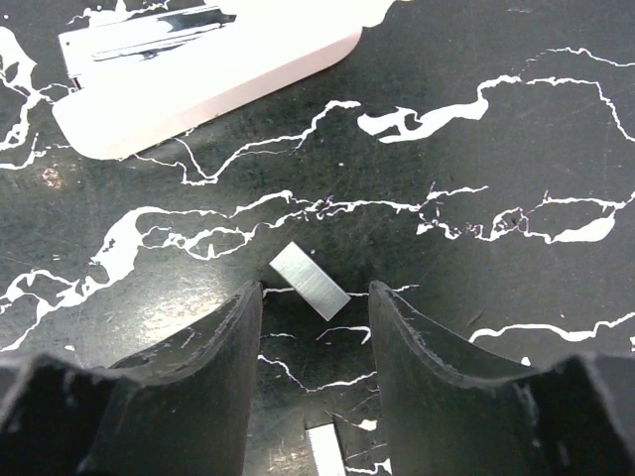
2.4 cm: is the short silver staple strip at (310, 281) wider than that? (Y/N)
N
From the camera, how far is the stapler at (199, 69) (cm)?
The stapler at (199, 69) sits about 11.9 cm away.
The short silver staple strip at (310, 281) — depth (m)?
Its depth is about 0.154 m.
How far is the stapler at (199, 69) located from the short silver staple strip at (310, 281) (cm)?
8.4 cm
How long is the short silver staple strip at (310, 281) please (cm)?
Probably 3.3 cm.
